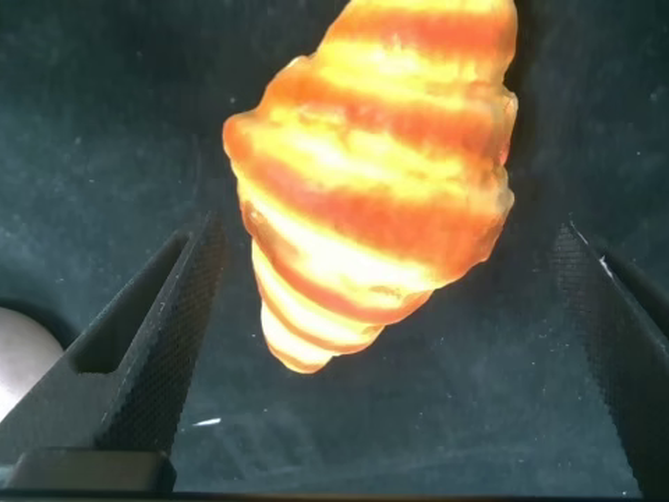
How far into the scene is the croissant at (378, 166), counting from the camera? approx. 0.106 m
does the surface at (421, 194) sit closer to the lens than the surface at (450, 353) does yes
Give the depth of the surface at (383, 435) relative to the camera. approx. 0.225 m
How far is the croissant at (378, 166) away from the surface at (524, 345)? approx. 0.116 m
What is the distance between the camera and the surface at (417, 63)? approx. 0.102 m
